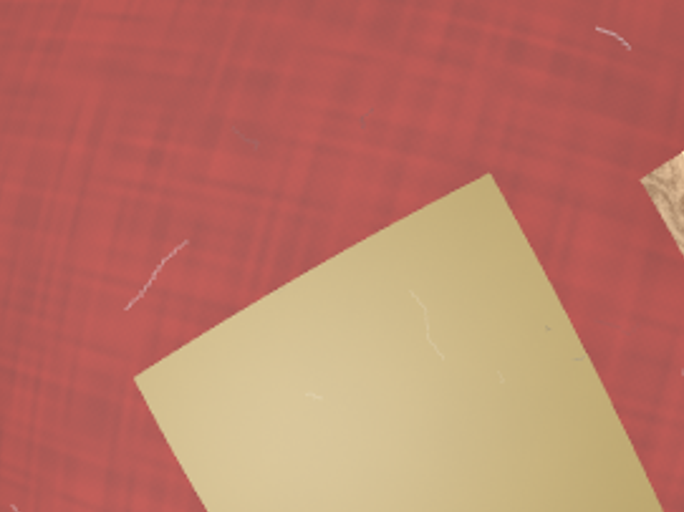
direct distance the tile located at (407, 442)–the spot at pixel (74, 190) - 10.0 cm.
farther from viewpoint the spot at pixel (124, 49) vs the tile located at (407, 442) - The spot at pixel (124, 49).
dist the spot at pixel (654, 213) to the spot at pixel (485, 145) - 4.0 cm.
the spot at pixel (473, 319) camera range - 13.2 cm.
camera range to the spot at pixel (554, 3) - 13.9 cm.
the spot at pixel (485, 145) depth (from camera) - 13.8 cm.
